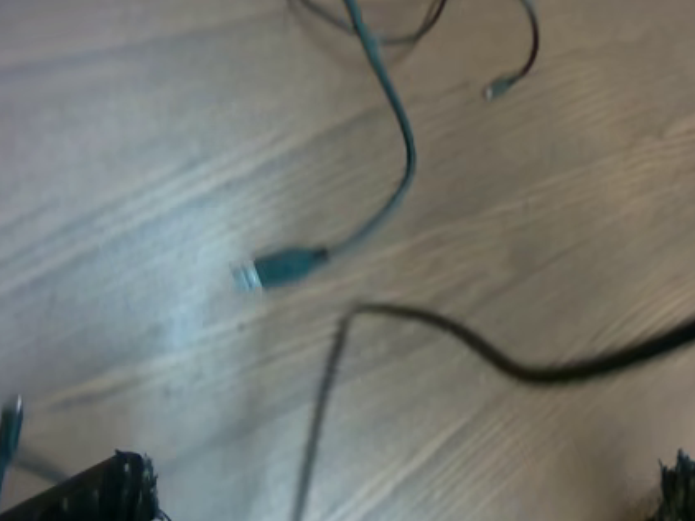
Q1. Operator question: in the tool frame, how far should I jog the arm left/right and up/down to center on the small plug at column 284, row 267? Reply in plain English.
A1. To center the small plug at column 284, row 267 on the tool axis, the gripper moves 10.3 cm to the left and 9.4 cm down.

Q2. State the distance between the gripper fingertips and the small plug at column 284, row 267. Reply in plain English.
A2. From the end effector fingertips to the small plug at column 284, row 267 it is 34.4 cm.

